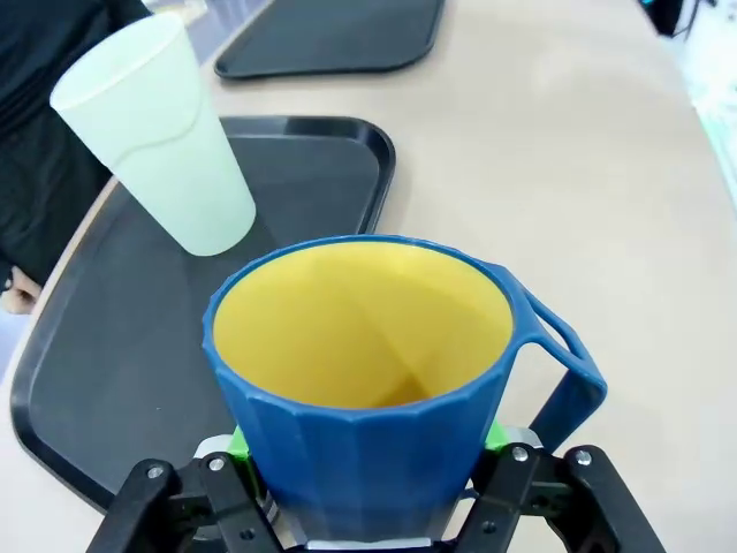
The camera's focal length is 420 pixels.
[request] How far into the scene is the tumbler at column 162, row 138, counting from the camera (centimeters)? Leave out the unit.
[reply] 20.0
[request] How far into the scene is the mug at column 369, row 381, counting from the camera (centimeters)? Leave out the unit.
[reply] 14.4
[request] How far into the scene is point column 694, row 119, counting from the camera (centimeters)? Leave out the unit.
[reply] 30.6
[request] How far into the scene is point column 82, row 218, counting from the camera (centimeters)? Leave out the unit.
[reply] 45.4
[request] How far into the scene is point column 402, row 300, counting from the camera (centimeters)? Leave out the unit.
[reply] 12.9
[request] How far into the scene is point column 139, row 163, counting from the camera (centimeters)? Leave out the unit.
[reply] 20.4
